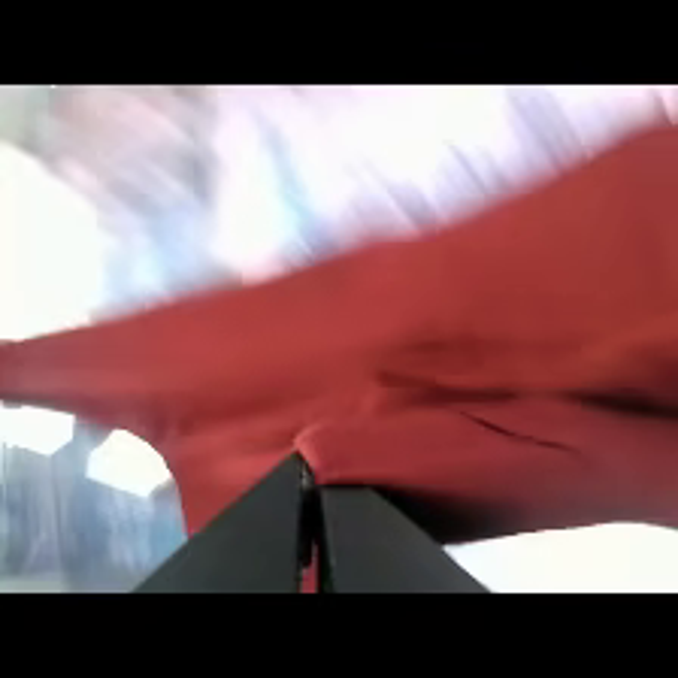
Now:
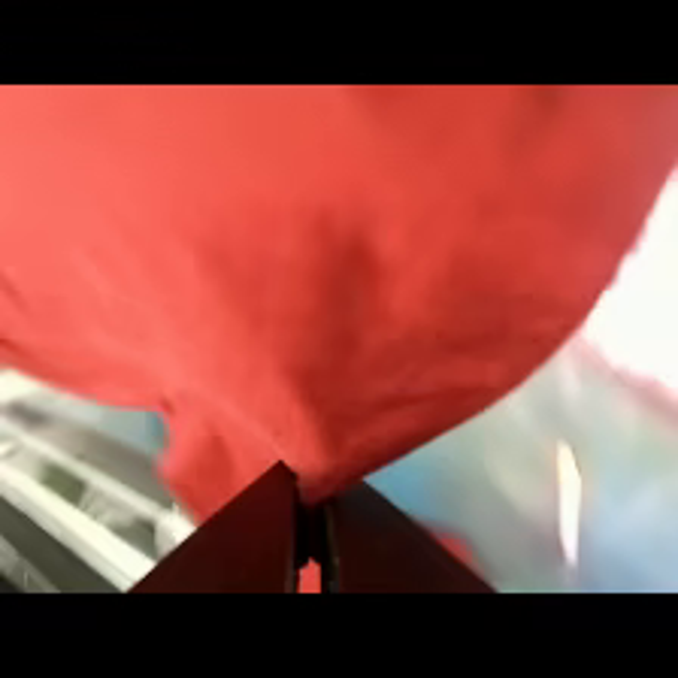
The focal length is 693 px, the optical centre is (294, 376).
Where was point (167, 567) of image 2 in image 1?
on the gripper
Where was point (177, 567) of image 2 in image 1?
on the gripper
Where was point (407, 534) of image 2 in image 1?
on the gripper
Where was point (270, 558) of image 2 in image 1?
on the gripper
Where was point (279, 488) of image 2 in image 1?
on the gripper
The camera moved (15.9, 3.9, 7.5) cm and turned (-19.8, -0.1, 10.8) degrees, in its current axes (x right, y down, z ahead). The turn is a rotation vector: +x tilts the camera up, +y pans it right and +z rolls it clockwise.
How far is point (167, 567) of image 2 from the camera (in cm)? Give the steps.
In image 1: it moves with the camera, so can't triangulate
Estimated depth ≈ 10.6 cm
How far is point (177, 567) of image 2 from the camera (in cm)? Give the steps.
In image 1: it moves with the camera, so can't triangulate
Estimated depth ≈ 10.6 cm
